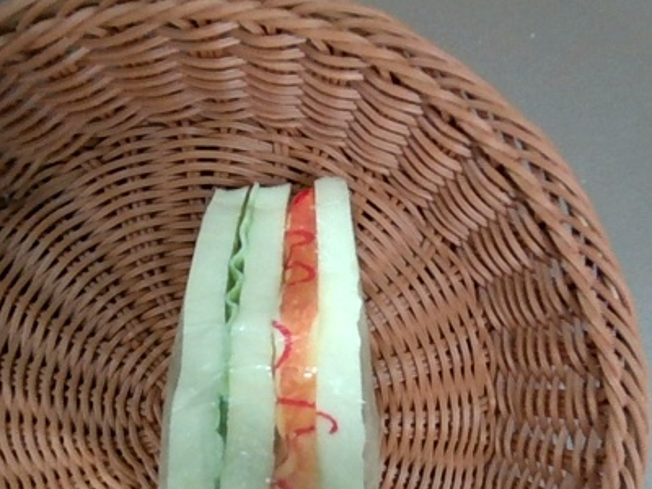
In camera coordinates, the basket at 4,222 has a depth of 23 cm.
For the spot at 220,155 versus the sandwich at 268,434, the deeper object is the spot at 220,155.
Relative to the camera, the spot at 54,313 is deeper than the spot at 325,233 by 4 cm.
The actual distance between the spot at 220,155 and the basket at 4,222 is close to 8 cm.
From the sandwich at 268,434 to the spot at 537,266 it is 11 cm.
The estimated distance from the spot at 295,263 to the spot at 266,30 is 7 cm.
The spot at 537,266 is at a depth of 21 cm.
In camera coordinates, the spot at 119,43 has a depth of 20 cm.
